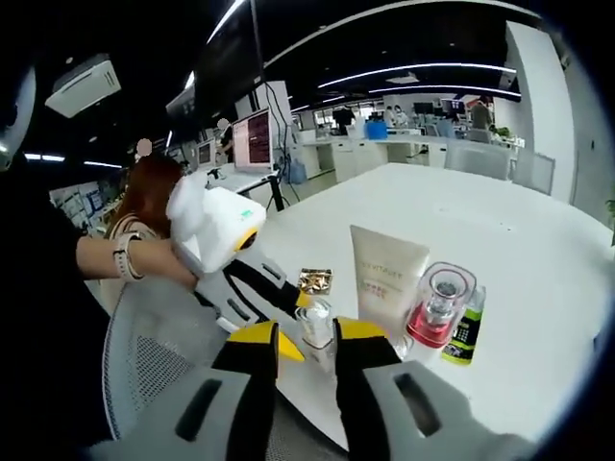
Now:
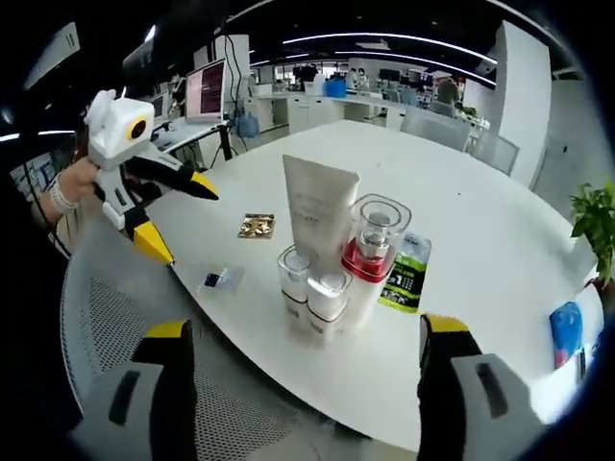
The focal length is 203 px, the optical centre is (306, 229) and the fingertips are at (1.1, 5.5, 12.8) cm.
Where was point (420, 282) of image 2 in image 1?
[475, 332]
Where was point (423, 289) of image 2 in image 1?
[477, 338]
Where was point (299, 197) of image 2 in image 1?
[367, 266]
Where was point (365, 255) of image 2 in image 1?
[430, 323]
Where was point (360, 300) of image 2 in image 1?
[421, 362]
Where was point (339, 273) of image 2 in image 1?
[402, 337]
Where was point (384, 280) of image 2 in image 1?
[445, 344]
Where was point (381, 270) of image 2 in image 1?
[443, 336]
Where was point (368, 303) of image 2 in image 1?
[427, 363]
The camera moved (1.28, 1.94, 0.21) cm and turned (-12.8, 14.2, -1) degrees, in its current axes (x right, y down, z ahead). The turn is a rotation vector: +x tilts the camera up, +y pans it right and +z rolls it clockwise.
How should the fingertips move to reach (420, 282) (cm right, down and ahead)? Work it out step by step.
Match in image 1: (475, 332)
Lens distortion: too large to triangulate
Depth ≈ 25.8 cm
Right of the camera ≈ 16.9 cm
Down from the camera ≈ 7.9 cm
Offset = (right, down, depth) − fingertips = (16.9, 7.9, 25.8) − (1.1, 5.5, 12.8) = (15.8, 2.4, 13.0) cm
Would the fingertips close on that exact spot? no
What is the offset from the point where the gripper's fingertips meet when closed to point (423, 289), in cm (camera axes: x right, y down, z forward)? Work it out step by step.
Match in image 1: (477, 338)
Lens distortion: too large to triangulate
Depth ≈ 25.1 cm
Right of the camera ≈ 17.1 cm
Down from the camera ≈ 8.7 cm
Offset = (right, down, depth) − fingertips = (17.1, 8.7, 25.1) − (1.1, 5.5, 12.8) = (16.0, 3.2, 12.3) cm
Would the fingertips close on that exact spot? no
